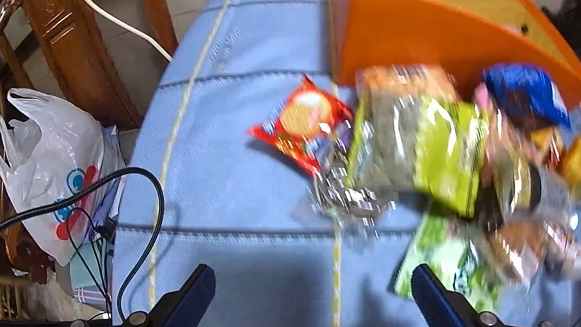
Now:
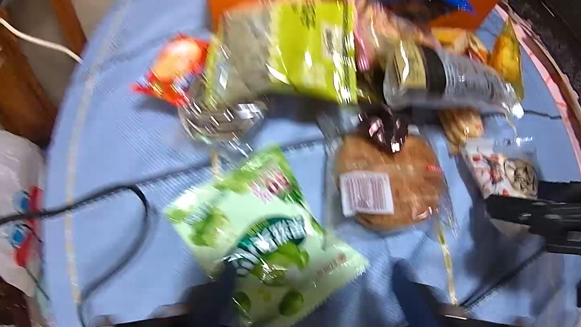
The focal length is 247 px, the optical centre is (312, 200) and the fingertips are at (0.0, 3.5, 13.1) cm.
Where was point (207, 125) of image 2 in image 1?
[341, 204]
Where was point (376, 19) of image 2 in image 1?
[501, 131]
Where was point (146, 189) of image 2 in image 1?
[261, 240]
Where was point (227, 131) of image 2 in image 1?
[361, 215]
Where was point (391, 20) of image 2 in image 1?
[510, 132]
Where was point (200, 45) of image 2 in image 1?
[333, 105]
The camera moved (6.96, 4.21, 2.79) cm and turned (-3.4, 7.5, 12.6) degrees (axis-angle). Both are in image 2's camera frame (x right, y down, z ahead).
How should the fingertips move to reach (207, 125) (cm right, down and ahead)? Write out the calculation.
Same point in image 1: (341, 204)
Lens distortion: too large to triangulate
Depth ≈ 16.2 cm
Right of the camera ≈ -7.6 cm
Down from the camera ≈ -5.4 cm
From the fingertips = (right, down, depth) - fingertips = (-7.6, -5.4, 16.2) - (0.0, 3.5, 13.1) = (-7.6, -8.9, 3.1) cm
Between the fingers? no
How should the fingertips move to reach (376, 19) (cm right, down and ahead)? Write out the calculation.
Same point in image 1: (501, 131)
Lens distortion: too large to triangulate
Depth ≈ 14.2 cm
Right of the camera ≈ 4.7 cm
Down from the camera ≈ -13.3 cm
From the fingertips = (right, down, depth) - fingertips = (4.7, -13.3, 14.2) - (0.0, 3.5, 13.1) = (4.7, -16.8, 1.1) cm
Between the fingers? no
